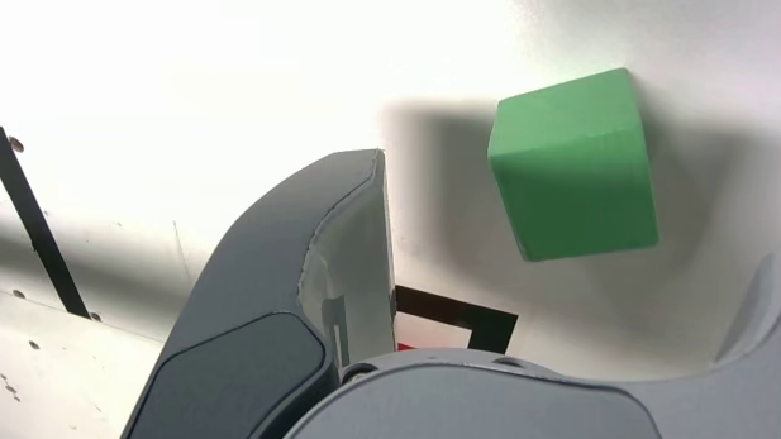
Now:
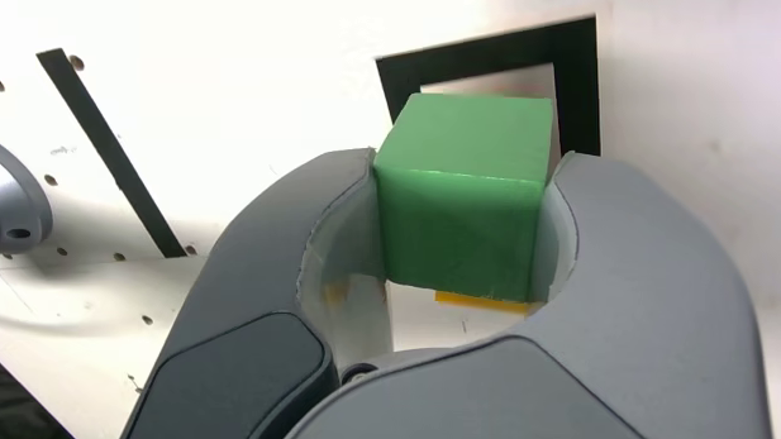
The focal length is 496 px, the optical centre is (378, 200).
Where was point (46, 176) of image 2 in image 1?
out of view
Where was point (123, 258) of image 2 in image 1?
[22, 296]
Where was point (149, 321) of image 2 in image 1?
[36, 347]
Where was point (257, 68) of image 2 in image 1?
[199, 222]
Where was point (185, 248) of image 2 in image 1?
[90, 313]
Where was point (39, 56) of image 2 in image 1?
out of view
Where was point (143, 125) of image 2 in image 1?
[73, 215]
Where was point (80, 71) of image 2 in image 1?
[18, 151]
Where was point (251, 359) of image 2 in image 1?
on the gripper
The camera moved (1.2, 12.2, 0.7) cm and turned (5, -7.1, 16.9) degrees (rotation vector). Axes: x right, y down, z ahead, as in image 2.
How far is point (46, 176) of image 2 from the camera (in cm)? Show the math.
In image 1: out of view, so can't triangulate
Depth by eye ≈ 32.8 cm
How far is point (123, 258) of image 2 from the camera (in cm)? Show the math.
In image 1: (22, 296)
Lens distortion: small
With the camera's turn undone = (22, 296) rotated by (-5, 7.1, -16.9) degrees = (145, 420)
Disparity in y = 420 - 258 = 162 px
Pixels from centre = 420 - 200 = 220 px
Depth = (focal length · move down - pixels from centre · move ahead) / disparity = (496 · 12.2 - 220 · 0.7) / 162 = (6051.2 - 154) / 162 = 5897.2 / 162 = 36.4 cm
